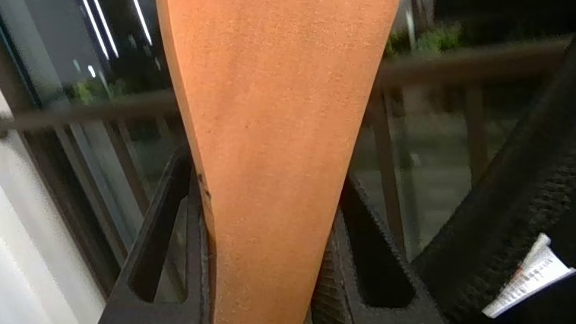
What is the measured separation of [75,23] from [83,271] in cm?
66.8

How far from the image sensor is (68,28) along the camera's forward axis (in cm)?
94.3

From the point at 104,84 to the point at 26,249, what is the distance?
480mm

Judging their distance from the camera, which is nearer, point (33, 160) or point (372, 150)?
point (372, 150)

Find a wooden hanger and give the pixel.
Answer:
(280,89)

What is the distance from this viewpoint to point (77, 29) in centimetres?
93.7

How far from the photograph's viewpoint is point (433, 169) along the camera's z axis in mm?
788

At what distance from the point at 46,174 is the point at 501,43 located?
3.122 ft

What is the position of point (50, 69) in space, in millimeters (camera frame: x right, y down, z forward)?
(-513, -202, 1008)

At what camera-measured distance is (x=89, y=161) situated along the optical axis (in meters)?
1.052

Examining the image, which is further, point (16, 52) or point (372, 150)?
point (16, 52)

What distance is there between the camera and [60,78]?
3.322 feet

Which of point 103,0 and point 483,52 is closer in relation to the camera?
point 483,52

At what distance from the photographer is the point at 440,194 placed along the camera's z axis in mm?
805

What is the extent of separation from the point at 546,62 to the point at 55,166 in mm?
968

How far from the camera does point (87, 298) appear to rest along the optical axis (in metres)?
1.271

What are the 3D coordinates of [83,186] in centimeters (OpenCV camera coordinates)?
(-47.6, 5.7, 109.3)

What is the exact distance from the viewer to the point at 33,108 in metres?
1.035
